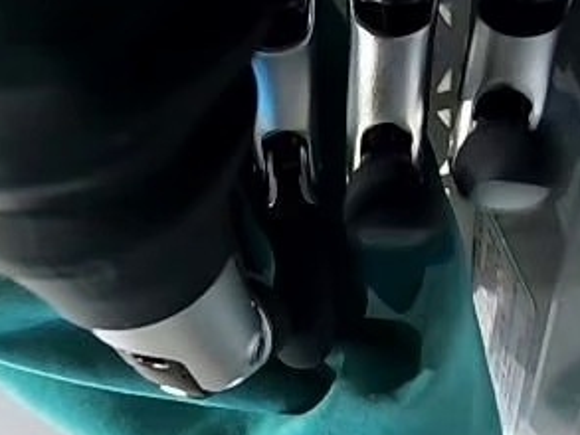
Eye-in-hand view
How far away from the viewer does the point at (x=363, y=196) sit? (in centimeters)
11.6 cm
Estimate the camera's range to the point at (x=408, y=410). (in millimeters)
143 mm
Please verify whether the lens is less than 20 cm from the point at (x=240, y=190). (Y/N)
Y
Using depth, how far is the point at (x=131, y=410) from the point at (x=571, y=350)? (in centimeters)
14.9 cm
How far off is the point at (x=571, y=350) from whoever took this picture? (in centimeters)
20.9 cm
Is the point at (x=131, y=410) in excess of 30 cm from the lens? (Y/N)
N
